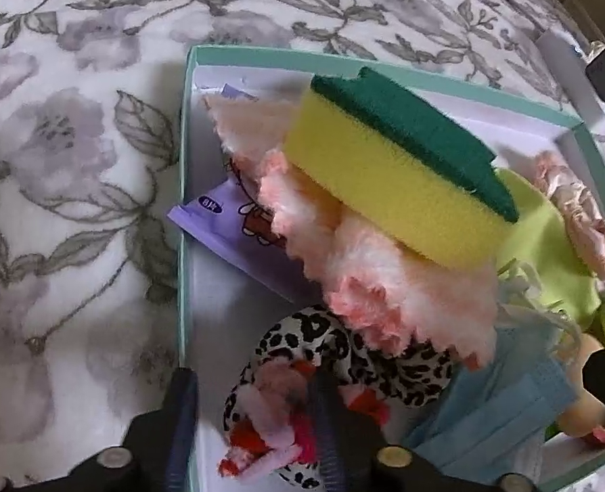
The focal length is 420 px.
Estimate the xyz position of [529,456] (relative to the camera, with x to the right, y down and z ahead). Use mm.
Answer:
(103, 88, 145)

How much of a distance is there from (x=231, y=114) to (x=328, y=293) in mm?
88

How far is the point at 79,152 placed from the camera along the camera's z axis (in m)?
0.183

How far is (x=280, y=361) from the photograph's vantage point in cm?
13.7

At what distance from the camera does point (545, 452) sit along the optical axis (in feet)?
0.600

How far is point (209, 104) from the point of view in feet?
0.535

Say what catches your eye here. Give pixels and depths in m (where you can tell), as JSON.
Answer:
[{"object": "pink fluffy cloth", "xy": [394, 289], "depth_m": 0.117}, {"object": "mint-edged box", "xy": [386, 73]}, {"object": "blue face mask", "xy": [487, 417], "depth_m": 0.138}, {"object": "leopard-print scrunchie", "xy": [346, 357], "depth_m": 0.143}]

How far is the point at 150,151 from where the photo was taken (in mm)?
193

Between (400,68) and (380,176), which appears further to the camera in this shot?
(400,68)

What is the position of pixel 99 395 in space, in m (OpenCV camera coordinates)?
(-0.081, 0.060, 0.145)

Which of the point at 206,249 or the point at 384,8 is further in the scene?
the point at 384,8

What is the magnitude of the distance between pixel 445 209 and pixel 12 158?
0.657 ft

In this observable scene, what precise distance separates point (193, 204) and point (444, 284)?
0.092m

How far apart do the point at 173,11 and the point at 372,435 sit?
0.270 m

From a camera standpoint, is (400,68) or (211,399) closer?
(211,399)

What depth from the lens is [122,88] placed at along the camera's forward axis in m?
0.204

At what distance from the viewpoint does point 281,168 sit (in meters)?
0.132

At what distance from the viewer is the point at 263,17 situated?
253 millimetres
